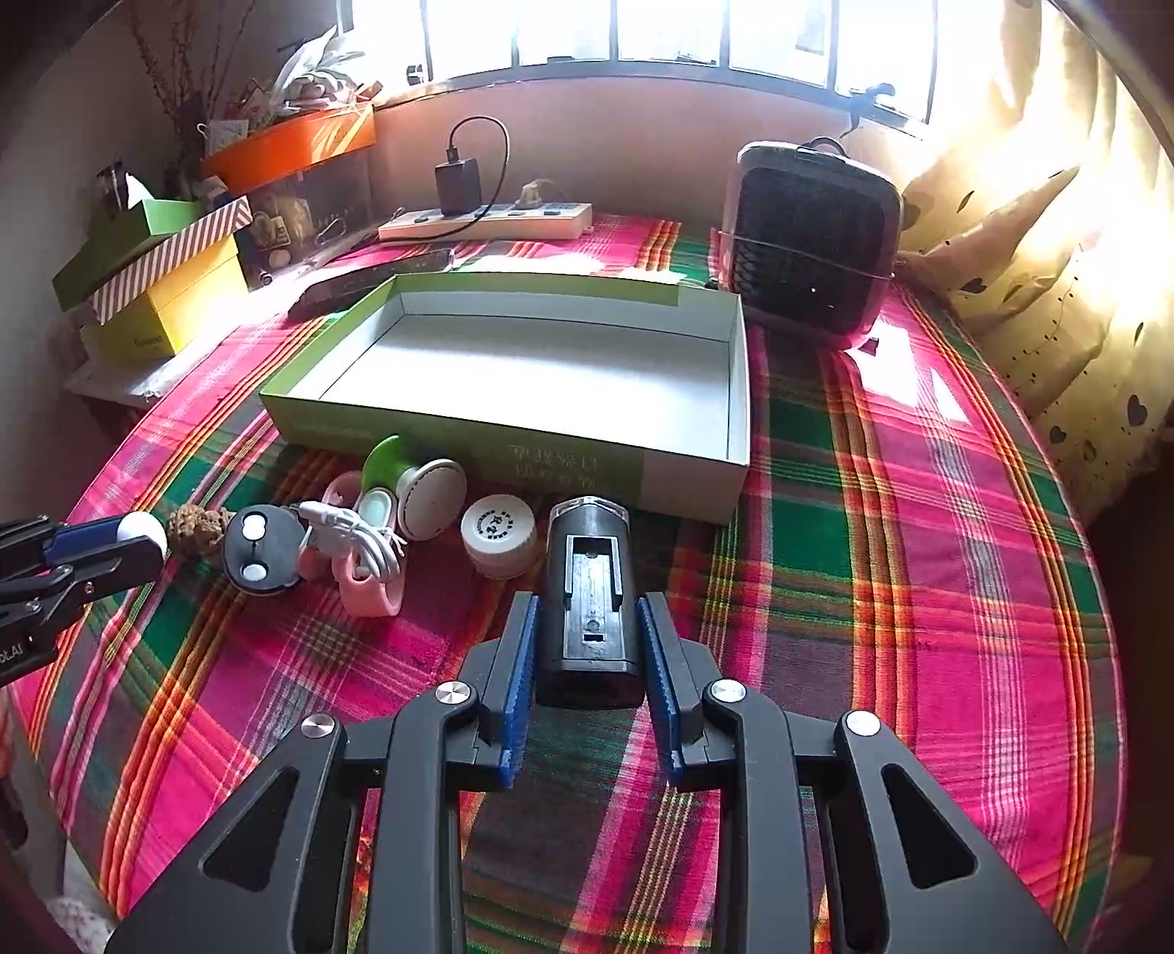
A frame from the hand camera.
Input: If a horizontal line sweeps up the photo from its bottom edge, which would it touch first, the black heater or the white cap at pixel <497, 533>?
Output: the white cap
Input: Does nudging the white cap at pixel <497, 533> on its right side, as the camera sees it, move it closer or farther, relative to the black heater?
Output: farther
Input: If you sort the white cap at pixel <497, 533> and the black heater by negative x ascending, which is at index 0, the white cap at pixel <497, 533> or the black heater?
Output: the black heater
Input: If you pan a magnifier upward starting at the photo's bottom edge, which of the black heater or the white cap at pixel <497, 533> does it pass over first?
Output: the white cap
